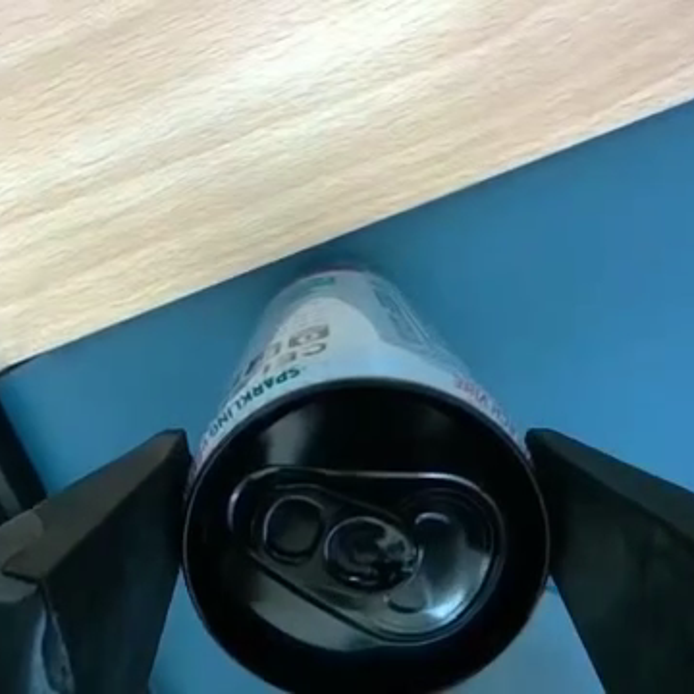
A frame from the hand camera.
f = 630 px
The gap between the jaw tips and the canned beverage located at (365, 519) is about 21 mm.
